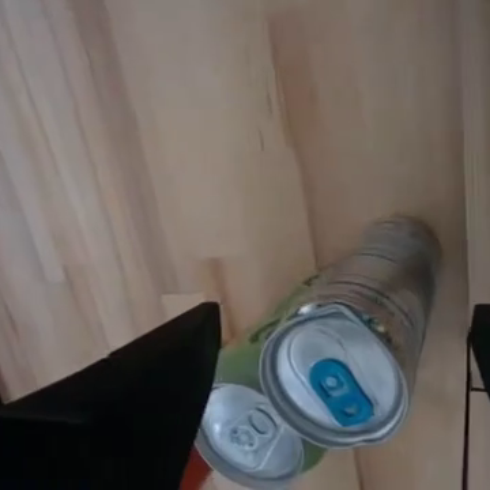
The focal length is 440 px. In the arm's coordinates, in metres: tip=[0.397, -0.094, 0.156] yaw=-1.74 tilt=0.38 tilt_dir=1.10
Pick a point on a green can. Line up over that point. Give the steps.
Green can: pixel (237, 421)
Where the gripper would land: (428, 221)
Error right in the image ≈ -0.061 m
Error up in the image ≈ -0.070 m
Image right, in the arm's axes = (cos(yaw), sin(yaw)) = (cos(-1.74), sin(-1.74)) = (-0.168, -0.986)
Image up, in the arm's axes = (-sin(yaw), cos(yaw)) = (0.986, -0.168)
Move = error right × image right + error up × image up = -0.061 × (-0.168, -0.986) + (-0.070) × (0.986, -0.168) = (-0.059, 0.072) m
Target = tip + move = (0.397, -0.094) + (-0.059, 0.072) = (0.338, -0.022) m
Length of the move = √((-0.059)² + 0.072²) = 0.093 m
Lined up before moving (within 0.02 m)? 0.093 ≥ 0.02, so no
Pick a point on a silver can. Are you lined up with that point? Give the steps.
Silver can: pixel (351, 355)
Where the gripper would land: (428, 221)
Error right in the image ≈ -0.009 m
Error up in the image ≈ -0.025 m
Image right, in the arm's axes = (cos(yaw), sin(yaw)) = (cos(-1.74), sin(-1.74)) = (-0.168, -0.986)
Image up, in the arm's axes = (-sin(yaw), cos(yaw)) = (0.986, -0.168)
Move = error right × image right + error up × image up = -0.009 × (-0.168, -0.986) + (-0.025) × (0.986, -0.168) = (-0.023, 0.013) m
Target = tip + move = (0.397, -0.094) + (-0.023, 0.013) = (0.374, -0.081) m
Length of the move = √((-0.023)² + 0.013²) = 0.026 m
Lined up (within 0.02 m)? 0.026 ≥ 0.02, so no
